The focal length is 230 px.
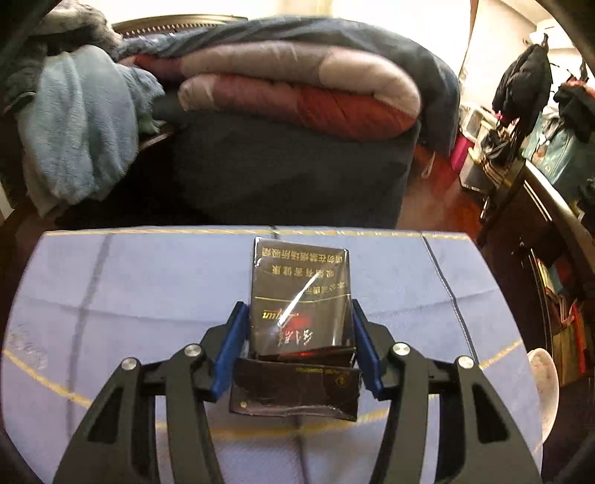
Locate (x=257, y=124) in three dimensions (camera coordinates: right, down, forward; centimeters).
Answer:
(-8.2, -24.8, 41.1)

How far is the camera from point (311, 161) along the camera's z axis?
1.343ft

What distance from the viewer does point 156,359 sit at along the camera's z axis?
4.49 inches

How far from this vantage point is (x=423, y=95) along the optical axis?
0.907 feet

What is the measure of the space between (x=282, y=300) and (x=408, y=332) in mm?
113

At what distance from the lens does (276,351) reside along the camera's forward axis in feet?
0.307

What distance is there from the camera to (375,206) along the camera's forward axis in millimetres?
411

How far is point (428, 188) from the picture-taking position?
56.11 inches

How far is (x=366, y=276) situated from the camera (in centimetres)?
18.5

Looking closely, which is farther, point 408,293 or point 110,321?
point 408,293

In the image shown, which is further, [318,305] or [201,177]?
[201,177]

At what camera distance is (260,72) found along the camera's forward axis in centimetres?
34.7

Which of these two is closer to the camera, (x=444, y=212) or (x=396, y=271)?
(x=396, y=271)

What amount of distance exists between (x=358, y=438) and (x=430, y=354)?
86mm

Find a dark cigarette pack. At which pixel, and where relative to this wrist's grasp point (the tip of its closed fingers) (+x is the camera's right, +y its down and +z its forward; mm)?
(297, 298), offset (0, -10, -22)

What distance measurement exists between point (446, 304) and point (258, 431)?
0.187 m

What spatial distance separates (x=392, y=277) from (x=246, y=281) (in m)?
0.124

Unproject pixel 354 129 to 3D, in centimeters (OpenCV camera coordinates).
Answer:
(9.3, -19.7, 33.6)
